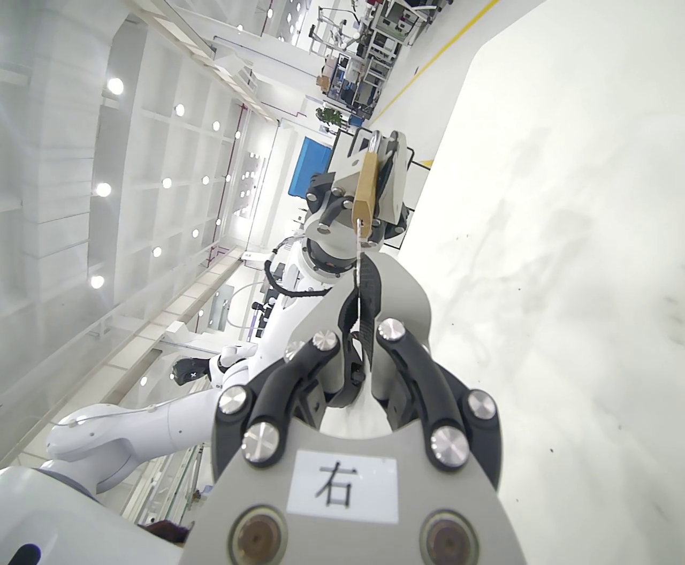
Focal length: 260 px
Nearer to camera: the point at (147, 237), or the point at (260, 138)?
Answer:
the point at (147, 237)
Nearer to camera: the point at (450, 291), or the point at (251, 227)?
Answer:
the point at (450, 291)
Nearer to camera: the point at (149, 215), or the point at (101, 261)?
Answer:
the point at (101, 261)
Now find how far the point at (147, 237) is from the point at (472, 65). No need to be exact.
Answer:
approx. 4.9 metres
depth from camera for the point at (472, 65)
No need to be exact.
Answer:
approx. 0.5 metres
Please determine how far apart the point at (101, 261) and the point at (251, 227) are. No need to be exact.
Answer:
approx. 3.1 metres
